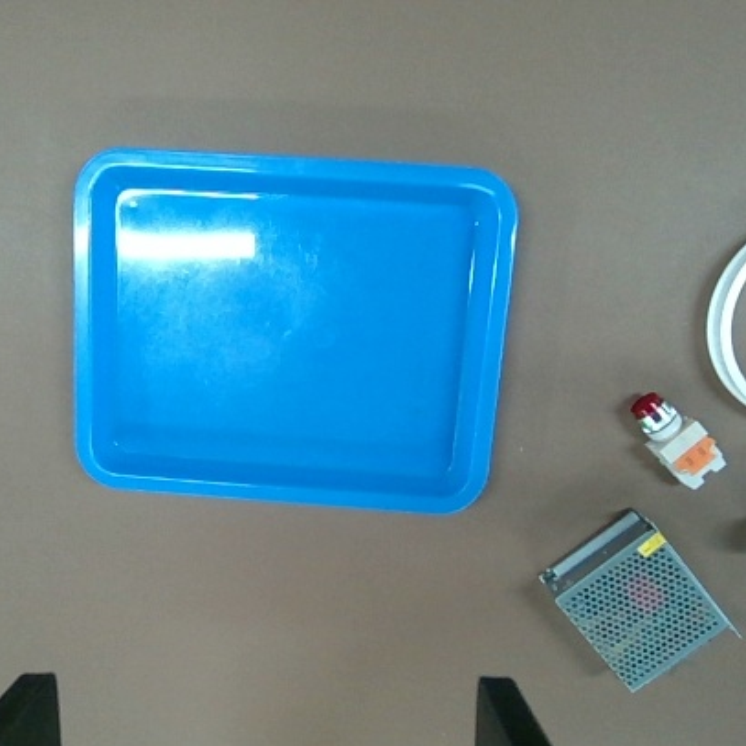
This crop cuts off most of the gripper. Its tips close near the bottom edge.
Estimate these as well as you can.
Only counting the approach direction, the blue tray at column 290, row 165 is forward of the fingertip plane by 376 mm.
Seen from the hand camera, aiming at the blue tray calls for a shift up.
